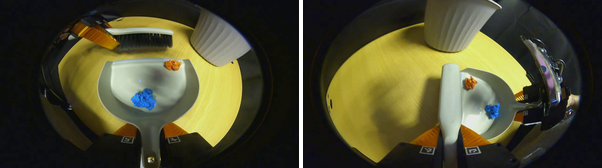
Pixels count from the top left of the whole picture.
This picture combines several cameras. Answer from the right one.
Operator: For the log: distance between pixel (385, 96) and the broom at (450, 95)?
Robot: 18.2cm
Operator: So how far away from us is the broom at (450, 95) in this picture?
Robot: 11.8cm
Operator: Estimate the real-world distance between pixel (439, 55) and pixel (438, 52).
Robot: 1.5cm
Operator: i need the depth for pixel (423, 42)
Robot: 27.6cm
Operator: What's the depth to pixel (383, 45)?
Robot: 23.0cm
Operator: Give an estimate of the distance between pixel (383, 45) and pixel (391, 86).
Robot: 22.2cm
